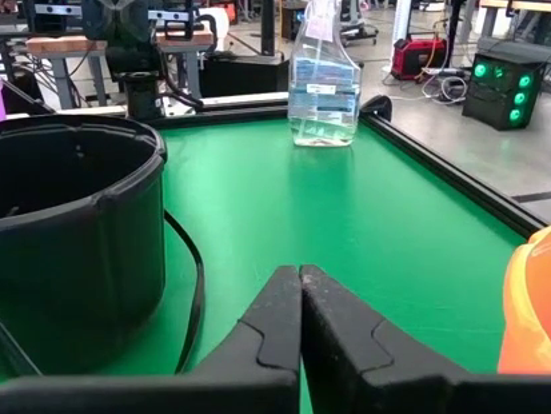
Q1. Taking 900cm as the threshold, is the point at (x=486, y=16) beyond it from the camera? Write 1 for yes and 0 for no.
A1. 0

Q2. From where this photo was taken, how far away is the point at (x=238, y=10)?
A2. 630.5cm

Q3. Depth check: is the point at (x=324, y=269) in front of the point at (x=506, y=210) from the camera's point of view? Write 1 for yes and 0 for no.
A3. 1

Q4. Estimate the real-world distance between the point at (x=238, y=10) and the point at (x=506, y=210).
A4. 655.1cm

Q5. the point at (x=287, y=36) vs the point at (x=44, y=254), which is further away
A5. The point at (x=287, y=36)

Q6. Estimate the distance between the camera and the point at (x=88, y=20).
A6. 47.3cm

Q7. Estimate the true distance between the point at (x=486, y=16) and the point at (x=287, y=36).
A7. 274.1cm

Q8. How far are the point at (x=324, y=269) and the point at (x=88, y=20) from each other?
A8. 37.2cm

